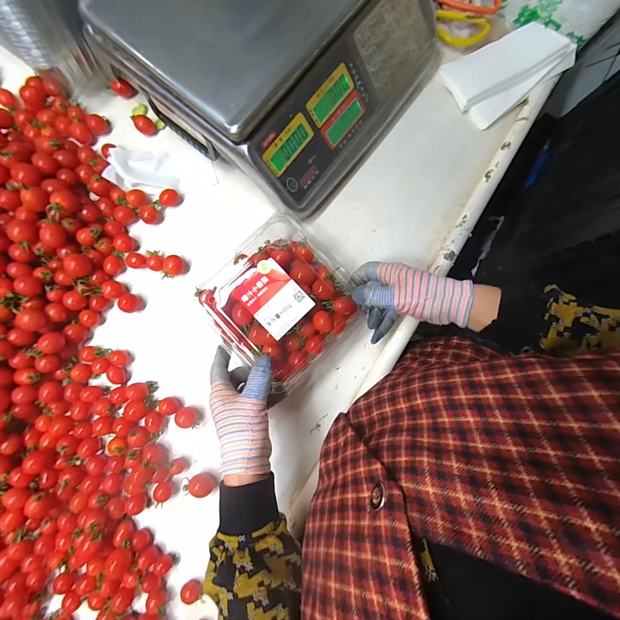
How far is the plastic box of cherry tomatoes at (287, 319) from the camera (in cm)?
36.2
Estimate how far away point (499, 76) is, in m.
0.43
